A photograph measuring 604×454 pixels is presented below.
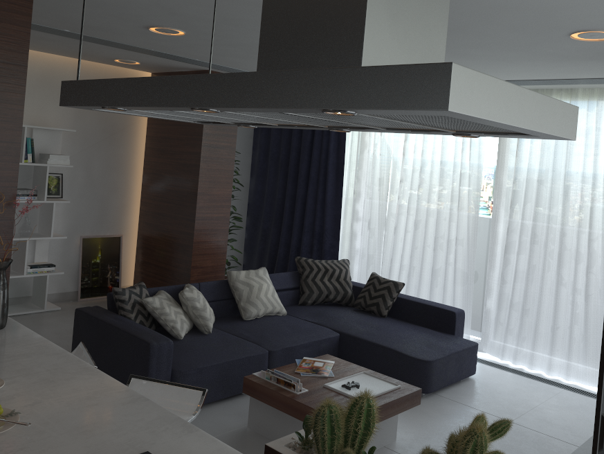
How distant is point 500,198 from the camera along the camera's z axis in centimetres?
576

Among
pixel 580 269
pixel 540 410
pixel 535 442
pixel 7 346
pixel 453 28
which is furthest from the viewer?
pixel 580 269

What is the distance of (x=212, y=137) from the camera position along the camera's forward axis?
20.7 feet

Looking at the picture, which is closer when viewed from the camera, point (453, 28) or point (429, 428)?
point (453, 28)

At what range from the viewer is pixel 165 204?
6679 millimetres

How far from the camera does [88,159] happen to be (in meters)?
6.62

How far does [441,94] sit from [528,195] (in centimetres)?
522

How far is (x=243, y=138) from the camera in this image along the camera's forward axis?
26.2ft

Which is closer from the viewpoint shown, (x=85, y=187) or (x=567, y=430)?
(x=567, y=430)

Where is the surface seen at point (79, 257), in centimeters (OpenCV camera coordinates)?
(-240, 32, 673)

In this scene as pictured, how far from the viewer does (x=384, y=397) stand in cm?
380

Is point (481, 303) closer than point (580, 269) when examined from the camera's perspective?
No

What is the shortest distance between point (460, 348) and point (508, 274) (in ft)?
3.53

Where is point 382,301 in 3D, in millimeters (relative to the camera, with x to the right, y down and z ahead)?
(759, 694, 5808)

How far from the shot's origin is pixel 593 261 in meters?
5.21

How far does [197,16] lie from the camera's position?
3.70m

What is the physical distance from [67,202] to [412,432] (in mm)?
4019

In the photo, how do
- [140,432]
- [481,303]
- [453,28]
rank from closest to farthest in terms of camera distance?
[140,432] → [453,28] → [481,303]

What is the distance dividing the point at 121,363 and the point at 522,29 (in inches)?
128

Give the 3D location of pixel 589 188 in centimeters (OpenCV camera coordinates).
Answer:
(250, -33, 524)

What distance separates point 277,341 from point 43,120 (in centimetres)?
340

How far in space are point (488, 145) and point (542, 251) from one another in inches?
46.0

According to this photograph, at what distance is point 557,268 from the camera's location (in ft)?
17.7
